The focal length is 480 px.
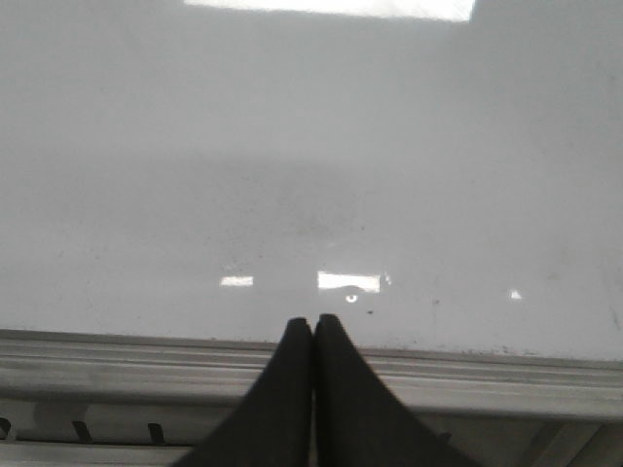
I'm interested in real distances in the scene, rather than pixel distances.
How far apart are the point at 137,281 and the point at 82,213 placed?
0.106 ft

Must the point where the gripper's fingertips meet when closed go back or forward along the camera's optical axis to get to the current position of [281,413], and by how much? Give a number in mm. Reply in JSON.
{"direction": "back", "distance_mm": 44}

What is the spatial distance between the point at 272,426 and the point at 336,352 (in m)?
0.026

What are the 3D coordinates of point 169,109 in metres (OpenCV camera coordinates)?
(-0.056, -0.044, 0.183)

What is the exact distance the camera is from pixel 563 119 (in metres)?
0.202

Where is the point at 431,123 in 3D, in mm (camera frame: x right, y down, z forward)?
(47, -41, 195)

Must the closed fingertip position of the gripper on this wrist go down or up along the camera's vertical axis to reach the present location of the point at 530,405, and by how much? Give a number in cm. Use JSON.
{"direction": "down", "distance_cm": 3.3}

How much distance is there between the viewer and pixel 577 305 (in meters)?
0.196

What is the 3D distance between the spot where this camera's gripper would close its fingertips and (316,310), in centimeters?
6.7

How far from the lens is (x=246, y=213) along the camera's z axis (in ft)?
0.605

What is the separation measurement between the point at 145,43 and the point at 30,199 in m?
0.072

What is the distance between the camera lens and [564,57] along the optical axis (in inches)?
8.04

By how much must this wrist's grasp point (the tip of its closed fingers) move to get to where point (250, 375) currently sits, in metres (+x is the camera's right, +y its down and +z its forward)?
(-0.024, 0.023, 0.056)

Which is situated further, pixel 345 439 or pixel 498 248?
pixel 498 248

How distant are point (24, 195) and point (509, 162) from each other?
0.616ft

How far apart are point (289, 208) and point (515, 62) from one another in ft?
0.372

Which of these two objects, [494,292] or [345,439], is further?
[494,292]

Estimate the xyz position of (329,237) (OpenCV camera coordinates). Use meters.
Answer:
(0.006, 0.006, 0.187)

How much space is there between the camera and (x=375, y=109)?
0.192 m

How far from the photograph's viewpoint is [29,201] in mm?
175

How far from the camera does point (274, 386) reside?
82 millimetres

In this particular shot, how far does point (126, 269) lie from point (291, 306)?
2.48 inches

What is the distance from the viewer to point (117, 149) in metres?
0.180

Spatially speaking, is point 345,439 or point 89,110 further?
point 89,110

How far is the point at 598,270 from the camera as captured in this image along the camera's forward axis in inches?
7.85
